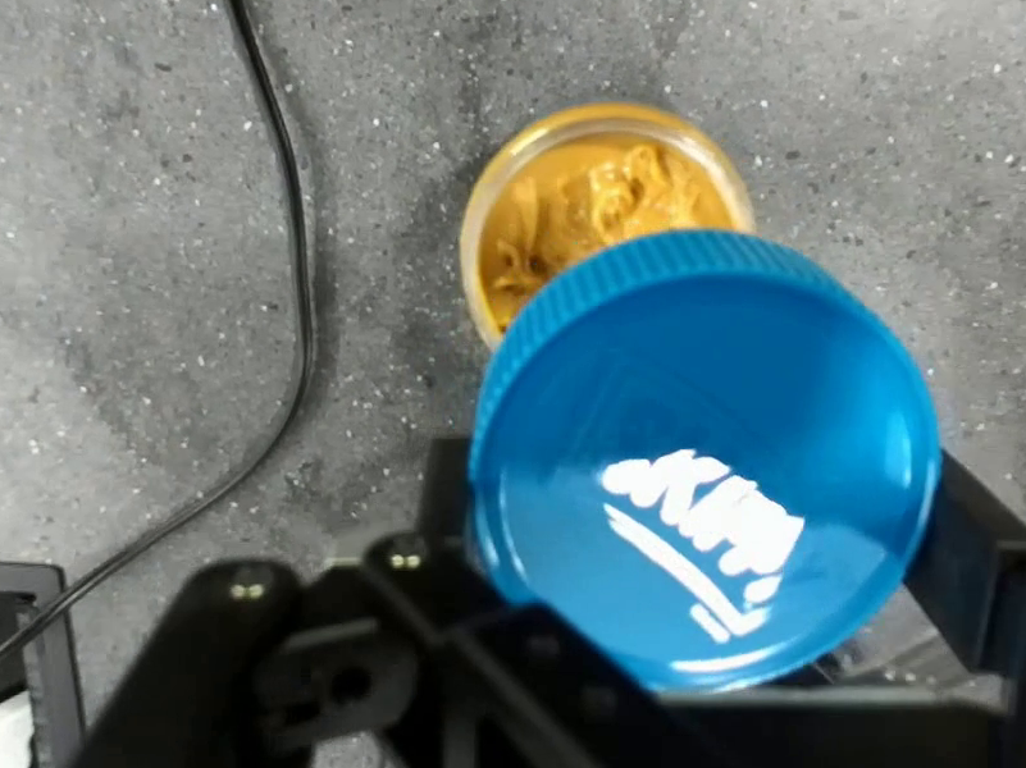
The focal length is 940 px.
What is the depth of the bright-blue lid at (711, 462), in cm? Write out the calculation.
Actual size ≈ 7.4 cm
Endpoints: (507, 334), (901, 582)
Size in the image = √((901 - 507)² + (582 - 334)²) = 466 px
Depth = focal length · actual size / size in the image = 940 · 7.4 / 466 = 14.9 cm
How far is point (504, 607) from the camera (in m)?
0.102
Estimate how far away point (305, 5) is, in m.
0.321
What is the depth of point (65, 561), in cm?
39.6
